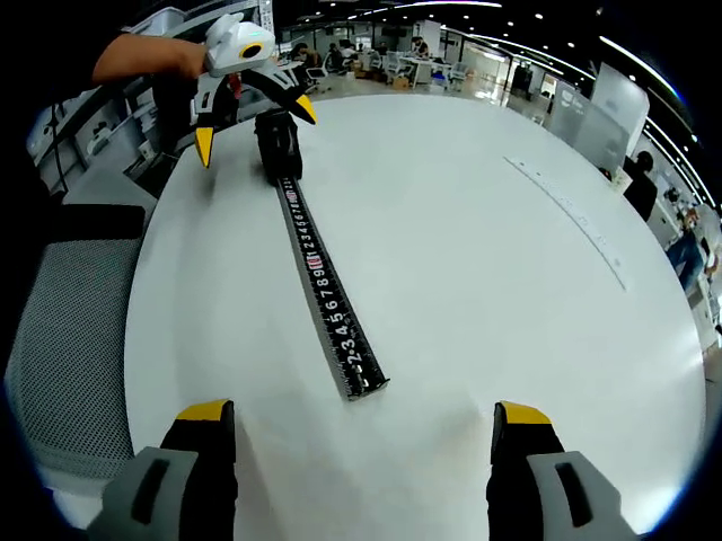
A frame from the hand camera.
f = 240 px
what is distance of the point at (300, 245) to the camera 7.4 in from the camera.
Camera distance of the bench at (474, 283)? Depth: 7.0 in.
Which is further into the scene, the point at (265, 191) or the point at (342, 316)? The more distant is the point at (265, 191).
How much farther from the viewer is the point at (255, 266) than the point at (470, 418)? by 2.5 in
The point at (344, 345) is how far from the camera? The point at (344, 345) sits about 5.5 in away.
Depth to the point at (251, 419), please. I'd say 5.0 in.
What's the distance between the point at (342, 316) and the bench at (474, 283)? About 4.2 in, straight-line.
